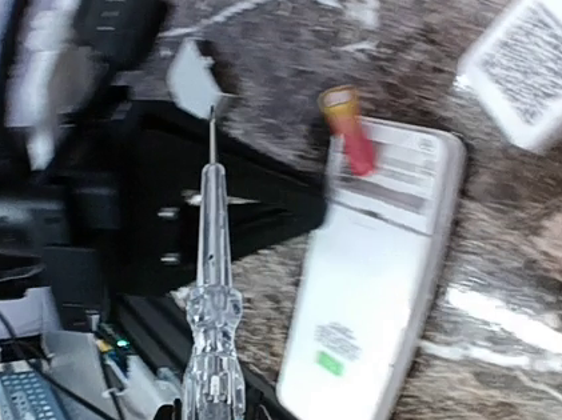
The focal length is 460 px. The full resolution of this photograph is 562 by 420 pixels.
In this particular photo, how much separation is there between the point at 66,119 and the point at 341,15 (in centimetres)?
12.7

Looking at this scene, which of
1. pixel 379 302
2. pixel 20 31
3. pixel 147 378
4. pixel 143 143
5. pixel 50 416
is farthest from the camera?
pixel 50 416

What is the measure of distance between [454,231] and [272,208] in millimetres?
71

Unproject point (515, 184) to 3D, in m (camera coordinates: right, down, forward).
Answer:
(0.080, -0.008, 0.142)

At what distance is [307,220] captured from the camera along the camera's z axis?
0.18 m

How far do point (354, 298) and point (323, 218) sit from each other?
34 mm

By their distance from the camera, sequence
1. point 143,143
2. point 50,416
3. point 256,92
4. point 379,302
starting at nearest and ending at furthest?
1. point 143,143
2. point 379,302
3. point 256,92
4. point 50,416

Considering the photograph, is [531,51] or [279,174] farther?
[279,174]

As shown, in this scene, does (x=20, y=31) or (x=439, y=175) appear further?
(x=439, y=175)

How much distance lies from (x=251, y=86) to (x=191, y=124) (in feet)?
0.24

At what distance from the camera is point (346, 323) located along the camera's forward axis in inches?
7.01

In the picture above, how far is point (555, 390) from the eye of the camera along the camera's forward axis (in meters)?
0.13

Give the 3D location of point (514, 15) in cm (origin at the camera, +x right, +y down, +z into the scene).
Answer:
(7.2, -5.6, 11.7)

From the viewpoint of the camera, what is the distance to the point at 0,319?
59.7 centimetres

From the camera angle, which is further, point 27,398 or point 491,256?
point 27,398

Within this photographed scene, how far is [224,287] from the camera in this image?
0.10 meters

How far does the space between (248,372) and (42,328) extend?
0.54 metres

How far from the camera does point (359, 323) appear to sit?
174 millimetres

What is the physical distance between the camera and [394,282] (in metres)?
0.16

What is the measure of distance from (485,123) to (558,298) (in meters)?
0.06

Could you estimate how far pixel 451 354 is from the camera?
6.39 inches

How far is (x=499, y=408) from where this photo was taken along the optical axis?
0.15 m

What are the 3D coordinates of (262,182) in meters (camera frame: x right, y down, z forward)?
(-0.007, -0.010, 0.164)
